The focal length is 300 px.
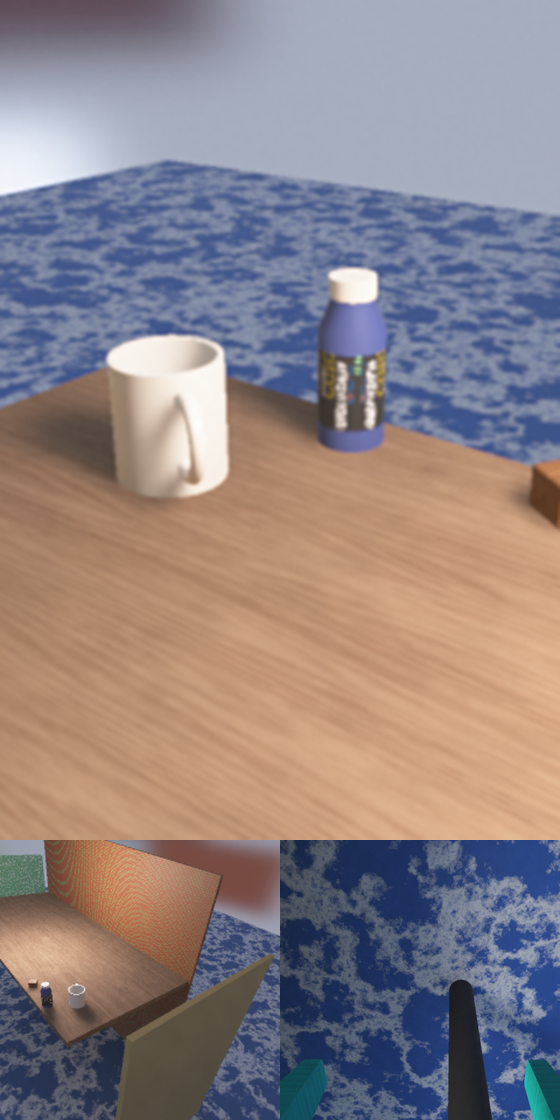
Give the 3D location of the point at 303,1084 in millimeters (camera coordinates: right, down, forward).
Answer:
(-41, 37, 110)

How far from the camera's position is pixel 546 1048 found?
1221 mm

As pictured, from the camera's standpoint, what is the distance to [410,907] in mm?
1033

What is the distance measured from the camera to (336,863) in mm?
999

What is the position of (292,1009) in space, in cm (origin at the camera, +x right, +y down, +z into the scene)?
(-50.7, 11.8, 125.0)

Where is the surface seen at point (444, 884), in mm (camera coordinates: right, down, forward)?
(81, -317, 990)

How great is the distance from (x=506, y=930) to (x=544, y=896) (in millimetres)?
164

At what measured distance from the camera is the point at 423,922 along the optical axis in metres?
1.050

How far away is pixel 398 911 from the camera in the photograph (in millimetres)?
1043

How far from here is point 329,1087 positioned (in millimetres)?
1410

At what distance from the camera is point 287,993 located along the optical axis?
1221mm

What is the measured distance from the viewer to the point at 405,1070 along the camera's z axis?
4.366 ft

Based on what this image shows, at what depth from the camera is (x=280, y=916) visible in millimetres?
1091
